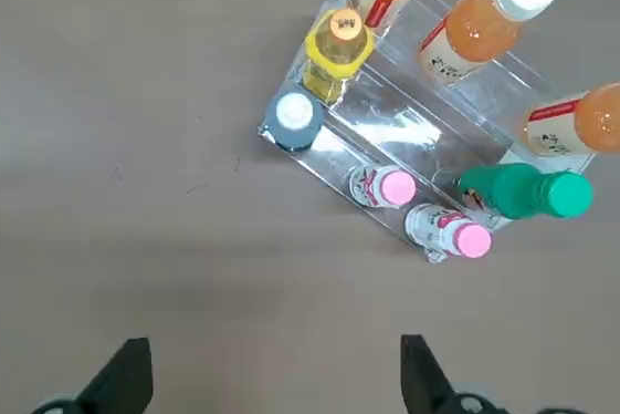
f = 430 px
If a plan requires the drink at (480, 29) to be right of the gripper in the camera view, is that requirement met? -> yes
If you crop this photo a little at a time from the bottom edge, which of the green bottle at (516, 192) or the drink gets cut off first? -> the green bottle
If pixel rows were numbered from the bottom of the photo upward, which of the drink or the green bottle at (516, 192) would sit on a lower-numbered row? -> the green bottle
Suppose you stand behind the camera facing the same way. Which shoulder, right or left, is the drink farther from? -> left
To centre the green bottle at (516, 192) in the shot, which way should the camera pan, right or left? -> right
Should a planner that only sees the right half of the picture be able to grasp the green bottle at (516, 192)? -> yes
